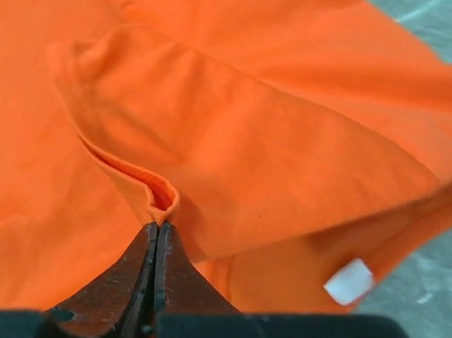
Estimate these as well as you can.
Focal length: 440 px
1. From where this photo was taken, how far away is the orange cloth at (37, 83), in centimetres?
About 28.8 centimetres
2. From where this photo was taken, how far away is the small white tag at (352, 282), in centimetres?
About 25.7 centimetres
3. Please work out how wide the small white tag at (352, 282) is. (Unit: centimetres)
About 2.6 centimetres
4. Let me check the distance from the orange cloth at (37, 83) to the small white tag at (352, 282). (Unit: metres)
About 0.231 metres
